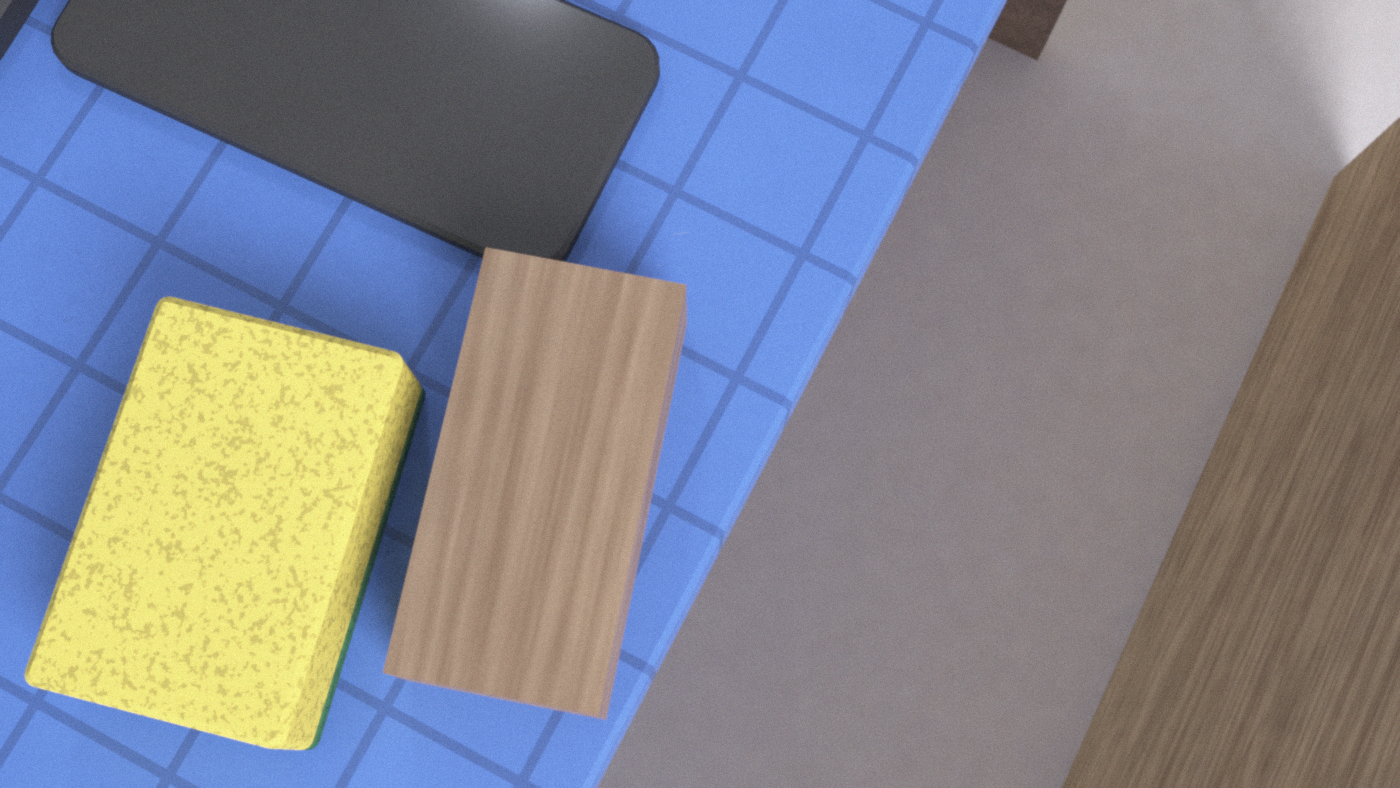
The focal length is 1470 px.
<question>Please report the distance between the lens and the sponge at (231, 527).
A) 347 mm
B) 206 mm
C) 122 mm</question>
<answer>A)</answer>
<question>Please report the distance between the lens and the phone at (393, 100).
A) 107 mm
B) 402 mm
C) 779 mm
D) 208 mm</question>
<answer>B)</answer>
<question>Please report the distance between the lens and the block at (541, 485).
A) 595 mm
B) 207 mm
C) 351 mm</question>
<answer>C)</answer>
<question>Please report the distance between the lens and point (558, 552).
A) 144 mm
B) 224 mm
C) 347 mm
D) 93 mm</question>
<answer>C)</answer>
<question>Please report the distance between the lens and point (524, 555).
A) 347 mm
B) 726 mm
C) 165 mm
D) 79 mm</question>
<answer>A)</answer>
